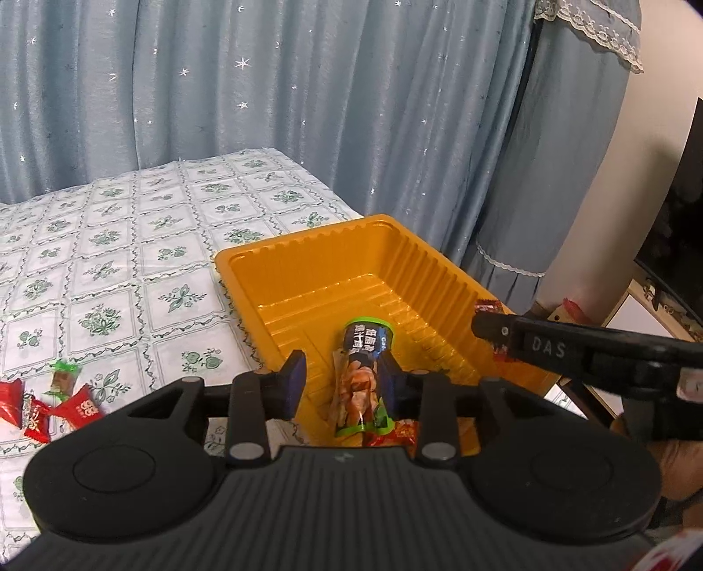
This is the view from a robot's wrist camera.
- i need the depth for the point at column 425, row 112
I need it in cm.
- About 102.5 centimetres.
- In this picture, how far from the camera is the point at column 377, row 164 (cm)?
- About 91.8 centimetres.
- How far are the point at column 434, row 435 and the point at column 425, row 112 from each other (cm)?
- About 117.3 centimetres.
- Say the depth of the point at column 434, row 435. I need it in cm.
- About 6.6 centimetres.
- Is the point at column 433, row 100 in front of the point at column 109, row 61, as seen from the camera?
- No.
- depth of the point at column 450, row 106
I need it in cm.
- About 102.2 centimetres.
